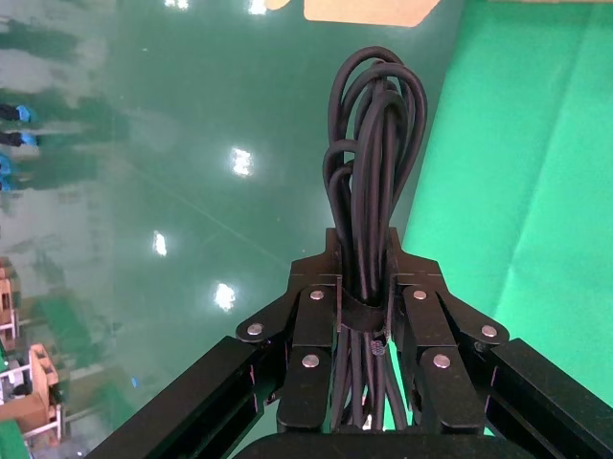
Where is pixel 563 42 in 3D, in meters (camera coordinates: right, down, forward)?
(0.205, -0.150, 0.316)

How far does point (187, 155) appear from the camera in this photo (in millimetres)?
735

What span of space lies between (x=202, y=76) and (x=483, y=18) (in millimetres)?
448

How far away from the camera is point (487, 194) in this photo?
0.377m

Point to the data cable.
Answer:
(374,143)

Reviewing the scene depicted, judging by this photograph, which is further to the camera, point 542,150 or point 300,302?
point 542,150

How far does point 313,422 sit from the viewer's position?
0.078m

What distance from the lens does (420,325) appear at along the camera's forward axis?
0.105 meters

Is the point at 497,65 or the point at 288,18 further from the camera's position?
the point at 288,18

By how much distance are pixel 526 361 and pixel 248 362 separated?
0.214 ft

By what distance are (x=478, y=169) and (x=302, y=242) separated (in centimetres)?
26.0

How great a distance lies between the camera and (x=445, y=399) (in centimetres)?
8.0

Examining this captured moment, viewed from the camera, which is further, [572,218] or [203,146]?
[203,146]

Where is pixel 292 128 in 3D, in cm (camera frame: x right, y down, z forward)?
(-1.7, -13.1, 54.4)

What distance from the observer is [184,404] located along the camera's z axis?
0.280 ft

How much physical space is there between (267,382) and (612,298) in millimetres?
332

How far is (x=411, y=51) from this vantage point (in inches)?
16.15

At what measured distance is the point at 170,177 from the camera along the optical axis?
0.790 meters
